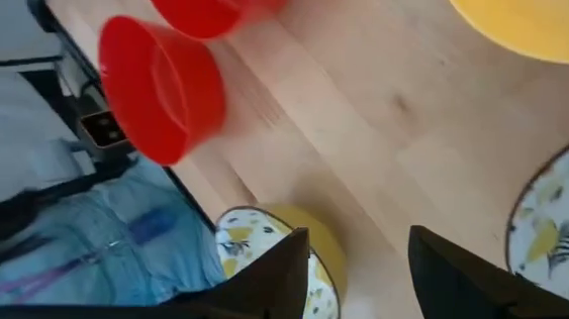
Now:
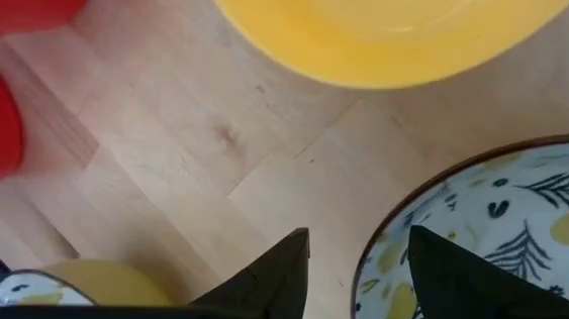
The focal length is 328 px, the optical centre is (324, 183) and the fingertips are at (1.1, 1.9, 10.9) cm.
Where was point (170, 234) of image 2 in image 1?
[336, 187]
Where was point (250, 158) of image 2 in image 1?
[422, 123]
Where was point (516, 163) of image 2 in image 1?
out of view
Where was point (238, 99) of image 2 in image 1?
[417, 72]
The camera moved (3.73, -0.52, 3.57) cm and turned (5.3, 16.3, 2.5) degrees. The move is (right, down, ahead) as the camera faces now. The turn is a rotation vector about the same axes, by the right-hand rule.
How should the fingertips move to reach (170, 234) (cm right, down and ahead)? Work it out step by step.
In image 1: (336, 187)
Lens distortion: small
Without the rotation = (336, 187) rotated by (-5.3, -16.3, -2.5) degrees = (242, 220)
Parallax in x = 242 - 170 = 72 px
Pixels from centre = 242 - 324 = -82 px
Depth = (focal length * move right - pixels from centre * move ahead) / parallax = (328 * 3.73 - (-82) * 3.57) / 72 = (1223.44 - (-292.74)) / 72 = 1516.18 / 72 = 21.1 cm
Right of the camera = (x - centre x) * depth / focal length = (170 - 324) * 21.1 / 328 = -9.9 cm
Down from the camera = (y - centre y) * depth / focal length = (234 - 183) * 21.1 / 328 = 3.3 cm
Offset = (right, down, depth) - fingertips = (-9.9, 3.3, 21.1) - (1.1, 1.9, 10.9) = (-11.0, 1.4, 10.2) cm
Would closing now pinch that exact spot? no
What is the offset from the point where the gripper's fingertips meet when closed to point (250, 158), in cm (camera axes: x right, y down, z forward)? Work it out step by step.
In image 1: (422, 123)
Lens distortion: small
Without the rotation = (422, 123) rotated by (-5.3, -16.3, -2.5) degrees = (323, 154)
Parallax in x = 323 - 250 = 73 px
Pixels from centre = 323 - 324 = -1 px
Depth = (focal length * move right - pixels from centre * move ahead) / parallax = (328 * 3.73 - (-1) * 3.57) / 73 = (1223.44 - (-3.57)) / 73 = 1227.01 / 73 = 16.8 cm
Right of the camera = (x - centre x) * depth / focal length = (250 - 324) * 16.8 / 328 = -3.8 cm
Down from the camera = (y - centre y) * depth / focal length = (158 - 183) * 16.8 / 328 = -1.3 cm
Offset = (right, down, depth) - fingertips = (-3.8, -1.3, 16.8) - (1.1, 1.9, 10.9) = (-4.9, -3.2, 5.9) cm
Would closing now pinch that exact spot? no
